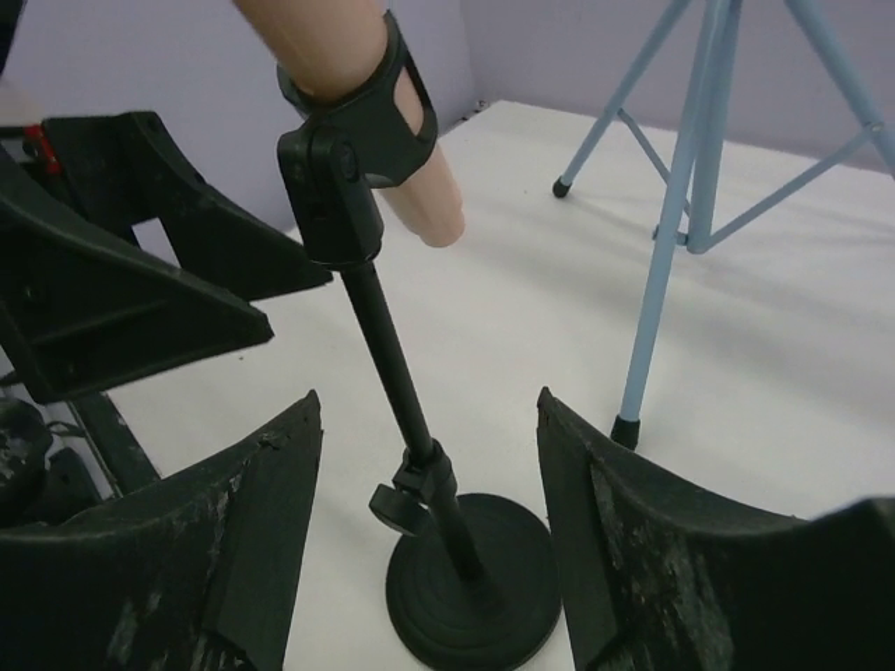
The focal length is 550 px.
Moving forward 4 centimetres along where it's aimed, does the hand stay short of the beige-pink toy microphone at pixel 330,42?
Yes.
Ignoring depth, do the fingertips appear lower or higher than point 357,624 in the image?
Higher.
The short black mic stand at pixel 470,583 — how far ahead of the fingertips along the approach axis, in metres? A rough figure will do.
Approx. 0.02 metres.
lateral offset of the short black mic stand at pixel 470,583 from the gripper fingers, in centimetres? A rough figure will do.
Right by 2 centimetres.
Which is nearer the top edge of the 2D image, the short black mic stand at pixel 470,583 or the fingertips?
The fingertips.
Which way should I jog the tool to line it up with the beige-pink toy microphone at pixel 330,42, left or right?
Left.
